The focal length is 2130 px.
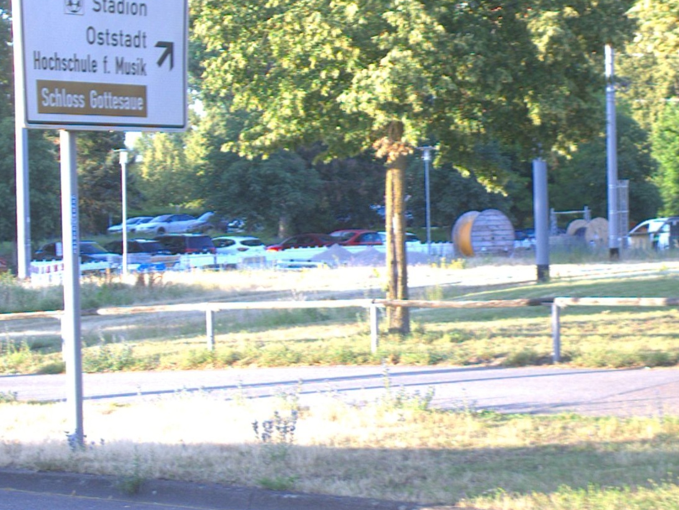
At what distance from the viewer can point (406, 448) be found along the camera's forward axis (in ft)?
50.0

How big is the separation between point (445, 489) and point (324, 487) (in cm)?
73

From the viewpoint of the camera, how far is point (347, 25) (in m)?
24.0

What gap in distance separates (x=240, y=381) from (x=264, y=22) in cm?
525

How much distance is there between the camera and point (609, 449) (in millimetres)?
14734

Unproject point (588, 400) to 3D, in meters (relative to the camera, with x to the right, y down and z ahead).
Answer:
(2.10, 1.22, 18.04)

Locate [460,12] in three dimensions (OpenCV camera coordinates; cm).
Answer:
(139, -275, 2440)

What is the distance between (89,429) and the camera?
16.6 m

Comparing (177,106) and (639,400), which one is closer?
(177,106)

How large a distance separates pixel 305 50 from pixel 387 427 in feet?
31.6

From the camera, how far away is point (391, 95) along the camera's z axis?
24071 mm

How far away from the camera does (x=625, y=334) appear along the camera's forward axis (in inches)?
990

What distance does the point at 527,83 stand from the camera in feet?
82.2

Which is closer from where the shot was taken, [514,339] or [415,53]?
[415,53]

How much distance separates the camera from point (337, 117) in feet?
85.8

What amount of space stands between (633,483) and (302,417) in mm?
5451

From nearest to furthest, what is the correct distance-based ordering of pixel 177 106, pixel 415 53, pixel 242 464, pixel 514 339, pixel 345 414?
pixel 242 464, pixel 177 106, pixel 345 414, pixel 415 53, pixel 514 339

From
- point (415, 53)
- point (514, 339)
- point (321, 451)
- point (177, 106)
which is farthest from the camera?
point (514, 339)

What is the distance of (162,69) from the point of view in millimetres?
15657

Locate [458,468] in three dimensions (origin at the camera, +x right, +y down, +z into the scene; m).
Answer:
(0.77, 1.37, 13.83)

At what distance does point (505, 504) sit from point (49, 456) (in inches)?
161

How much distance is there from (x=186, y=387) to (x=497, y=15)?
688 centimetres

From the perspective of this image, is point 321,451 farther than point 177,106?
No
